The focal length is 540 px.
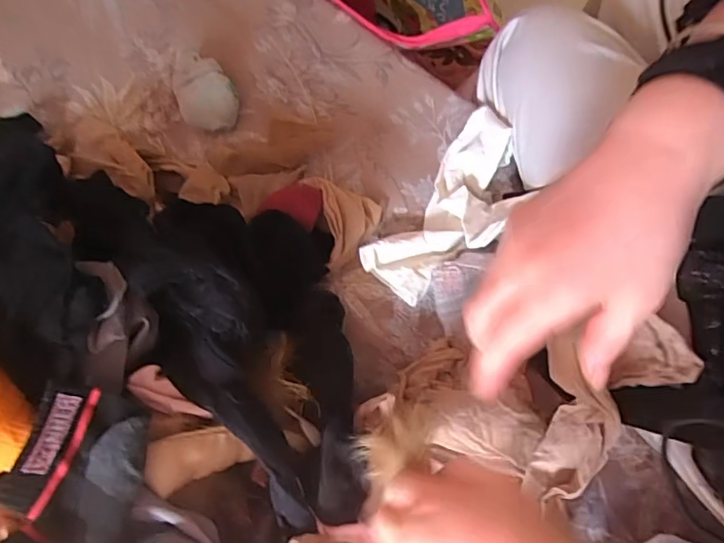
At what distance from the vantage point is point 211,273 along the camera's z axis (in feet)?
1.129

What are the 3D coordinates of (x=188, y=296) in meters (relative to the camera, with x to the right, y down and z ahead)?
(-0.113, 0.016, 0.350)

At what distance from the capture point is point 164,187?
508 mm

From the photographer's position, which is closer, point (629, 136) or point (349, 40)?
point (629, 136)

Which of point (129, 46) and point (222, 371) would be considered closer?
point (222, 371)

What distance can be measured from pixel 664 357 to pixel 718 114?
0.534 feet

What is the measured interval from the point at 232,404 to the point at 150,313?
0.274ft

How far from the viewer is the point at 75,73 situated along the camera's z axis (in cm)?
57.4

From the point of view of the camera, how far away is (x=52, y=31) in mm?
582

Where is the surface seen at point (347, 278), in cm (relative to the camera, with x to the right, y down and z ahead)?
(-1.4, 0.6, 50.9)

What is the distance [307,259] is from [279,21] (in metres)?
0.299

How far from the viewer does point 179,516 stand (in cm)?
33.0

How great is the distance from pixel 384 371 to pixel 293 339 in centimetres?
10.0

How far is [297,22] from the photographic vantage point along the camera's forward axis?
1.937ft

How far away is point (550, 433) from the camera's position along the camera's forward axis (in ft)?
1.309

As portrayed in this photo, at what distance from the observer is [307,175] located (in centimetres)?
52.5

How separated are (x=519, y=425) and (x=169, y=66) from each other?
48.7 cm

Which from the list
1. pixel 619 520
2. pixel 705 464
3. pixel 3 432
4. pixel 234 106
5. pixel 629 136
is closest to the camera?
pixel 629 136

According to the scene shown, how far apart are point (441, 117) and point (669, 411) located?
34.3 centimetres

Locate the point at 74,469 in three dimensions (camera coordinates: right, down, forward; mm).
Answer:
(-169, 116, 316)

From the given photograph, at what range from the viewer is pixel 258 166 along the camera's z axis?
51.1cm

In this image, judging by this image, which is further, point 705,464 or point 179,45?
point 179,45

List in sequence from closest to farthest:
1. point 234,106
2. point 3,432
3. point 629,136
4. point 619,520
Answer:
point 629,136 → point 3,432 → point 619,520 → point 234,106
